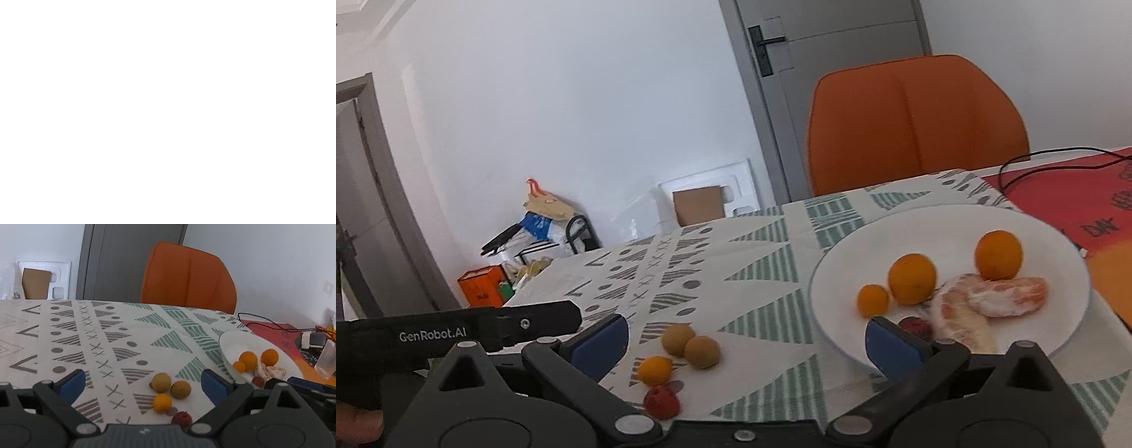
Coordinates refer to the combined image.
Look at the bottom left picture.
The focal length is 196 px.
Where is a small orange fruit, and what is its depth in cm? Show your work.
Pixel: (162, 402)
Endpoints: (152, 404), (172, 403)
Span in the image = sqrt((172 - 152)^2 + (404 - 403)^2) = 20 px
Real span: about 2.3 cm
Depth = focal length * real span / span in the image = 196 * 2.3 / 20 = 22.5 cm
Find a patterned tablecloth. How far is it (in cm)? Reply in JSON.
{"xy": [15, 344], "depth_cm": 25.6}
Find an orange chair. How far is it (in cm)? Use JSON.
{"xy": [188, 278], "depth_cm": 81.3}
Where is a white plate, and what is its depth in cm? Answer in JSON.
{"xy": [230, 344], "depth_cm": 36.7}
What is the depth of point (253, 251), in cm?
97.5
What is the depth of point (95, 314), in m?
0.40
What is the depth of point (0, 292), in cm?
115.2
